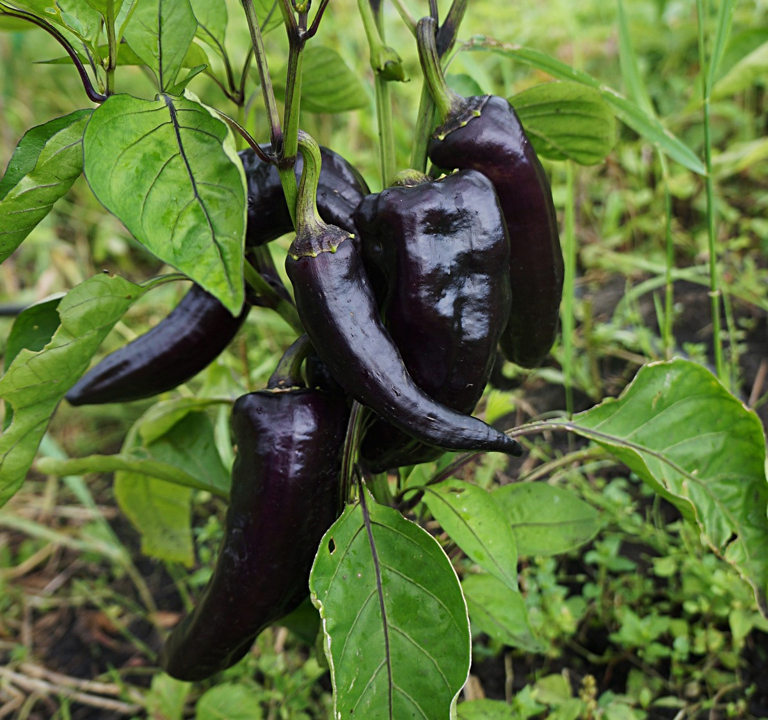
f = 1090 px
[request] Let me check the distance from the curved pepper near column 516, row 192 to the leaf with hole near column 389, row 617. I need it in centimeters.
[reply] 16.3cm
[request] Tell me the distance between the camera and the green pepper stem near column 435, row 71. I need it in centimeters.
[reply] 40.4cm
[request] Measure the straight-line distance from the green pepper stem near column 435, row 71 to point column 380, row 459. I need it in centimeters.
[reply] 14.8cm
[request] Depth estimate for the green leaf near column 607, row 94, please. I need it in centimeters.
[reply] 46.0cm
[request] Estimate how far from the lens the curved pepper near column 516, row 192 is. I need it in centimeters.
[reply] 40.2cm
